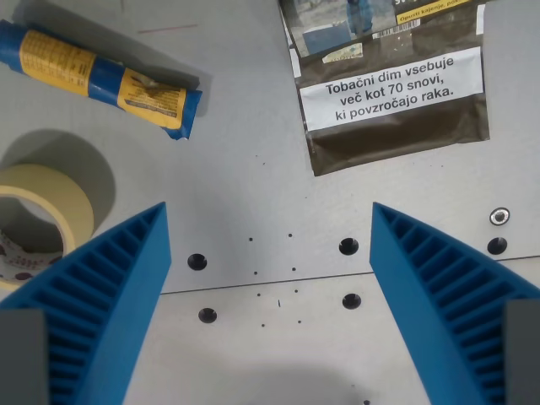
How far off is the grey table at [253, 169] from whoever took this picture, in cm?
Answer:
Around 43.6 centimeters.
distance from point [330, 327] to the blue bag at [105, 75], in cm?
Answer:
Around 31.0 centimeters.
I want the depth gap: how far behind the brown tobacco pouch at [393, 76] is point [271, 368], in cm?
Answer:
Around 12.8 centimeters.
Given point [460, 50] and point [330, 327], return the one closer to the camera.
Answer:
Point [460, 50].
What distance is the blue bag at [105, 75] from the camera at, in cm?
Answer:
Around 37.2 centimeters.
distance camera point [218, 67]
(in cm)
Answer:
Around 40.0 centimeters.
